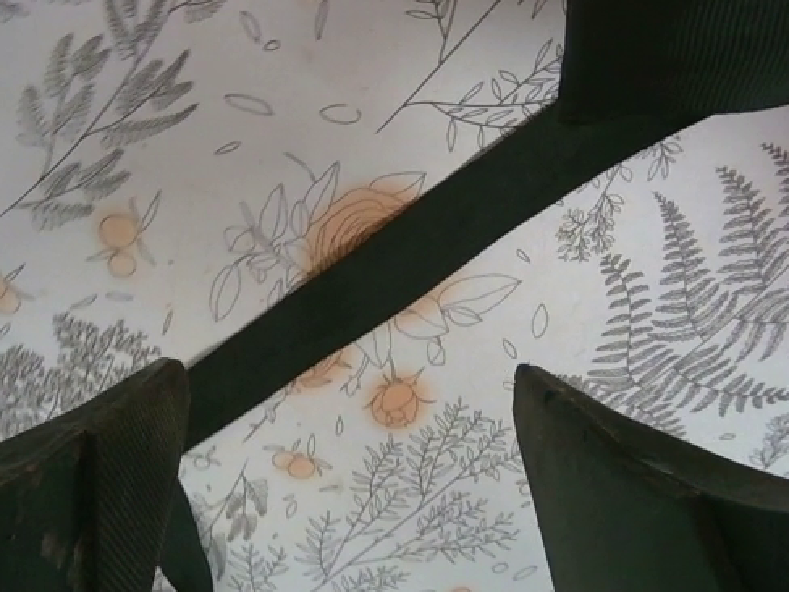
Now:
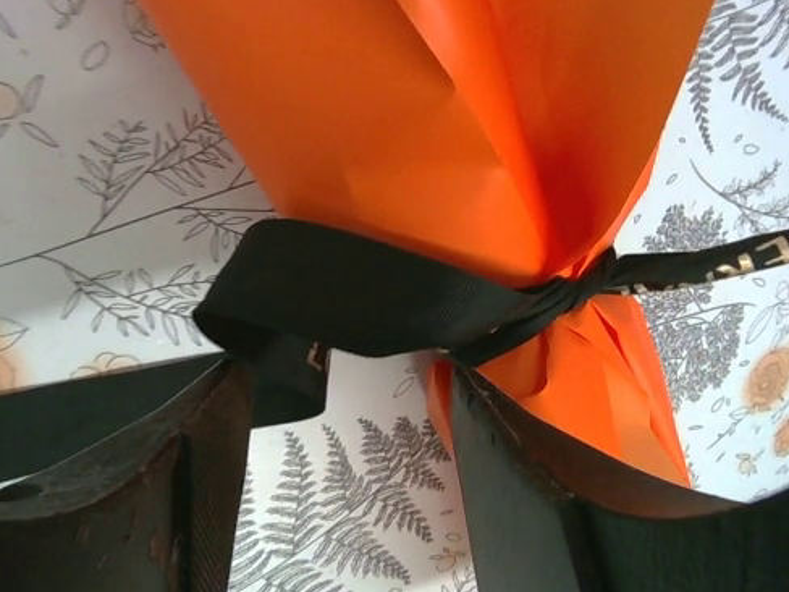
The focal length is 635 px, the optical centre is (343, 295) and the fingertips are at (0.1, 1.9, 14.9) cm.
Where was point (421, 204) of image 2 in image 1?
out of view
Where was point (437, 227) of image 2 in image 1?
out of view
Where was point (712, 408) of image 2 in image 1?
out of view
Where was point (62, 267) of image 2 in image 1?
[430, 105]
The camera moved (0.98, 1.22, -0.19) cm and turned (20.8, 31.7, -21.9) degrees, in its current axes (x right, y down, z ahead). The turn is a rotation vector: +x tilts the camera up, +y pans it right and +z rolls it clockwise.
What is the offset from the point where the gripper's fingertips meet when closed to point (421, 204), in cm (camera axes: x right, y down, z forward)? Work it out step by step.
In image 1: out of view, so can't triangulate
Depth ≈ 13.3 cm
Right of the camera = (x - centre x) * depth / focal length = (421 - 343) * 13.3 / 635 = 1.6 cm
Down from the camera = (y - centre y) * depth / focal length = (204 - 295) * 13.3 / 635 = -1.9 cm
From the fingertips = (right, down, depth) - fingertips = (1.6, -1.9, 13.3) - (0.1, 1.9, 14.9) = (1.5, -3.8, -1.6) cm
Is that point where the fingertips would close? no
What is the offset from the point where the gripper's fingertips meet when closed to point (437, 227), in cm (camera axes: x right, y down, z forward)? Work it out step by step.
In image 1: out of view, so can't triangulate
Depth ≈ 13.4 cm
Right of the camera = (x - centre x) * depth / focal length = (437 - 343) * 13.4 / 635 = 2.0 cm
Down from the camera = (y - centre y) * depth / focal length = (227 - 295) * 13.4 / 635 = -1.4 cm
From the fingertips = (right, down, depth) - fingertips = (2.0, -1.4, 13.4) - (0.1, 1.9, 14.9) = (1.9, -3.3, -1.5) cm
Is that point where the fingertips would close? no
